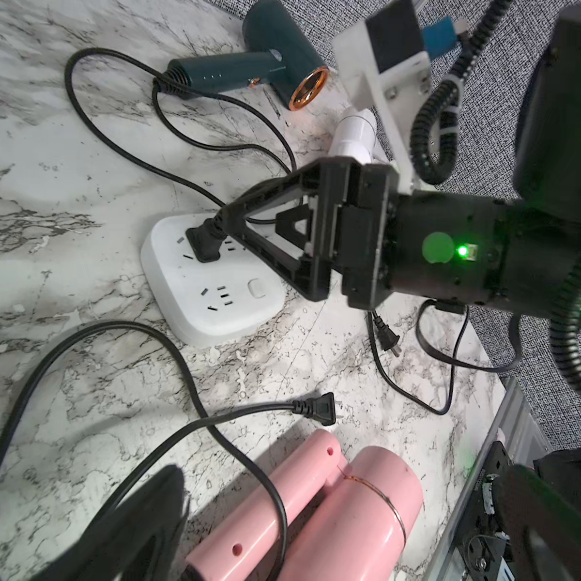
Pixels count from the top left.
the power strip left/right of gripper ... left
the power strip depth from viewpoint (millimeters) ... 248
